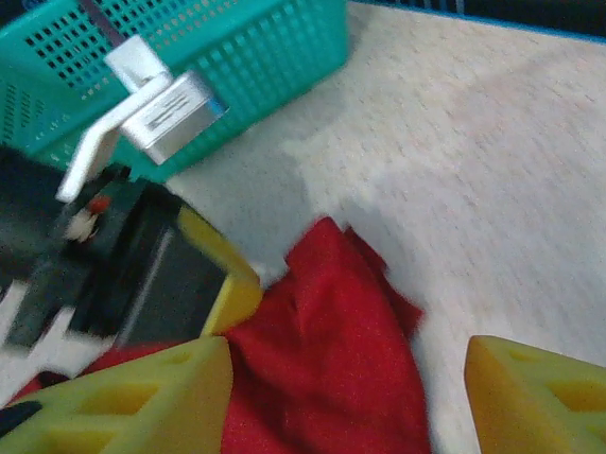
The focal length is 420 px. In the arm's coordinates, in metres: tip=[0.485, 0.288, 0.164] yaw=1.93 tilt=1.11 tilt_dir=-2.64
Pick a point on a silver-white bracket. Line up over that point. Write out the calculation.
Silver-white bracket: at (159, 119)
Where the gripper would land: (426, 435)
Gap right in the image ≈ -0.081 m
Gap up in the image ≈ 0.105 m
Image right, in the arm's axes = (cos(yaw), sin(yaw)) = (cos(1.93), sin(1.93)) = (-0.352, 0.936)
Image up, in the arm's axes = (-sin(yaw), cos(yaw)) = (-0.936, -0.352)
Move = gap right · image right + gap up · image up = -0.081 · (-0.352, 0.936) + 0.105 · (-0.936, -0.352) = (-0.070, -0.113) m
New position = tip + move = (0.485, 0.288) + (-0.070, -0.113) = (0.415, 0.175) m
Length of the move = √((-0.070)² + (-0.113)²) = 0.133 m
Lined up to begin with (within 0.02 m)? 0.133 ≥ 0.02, so no
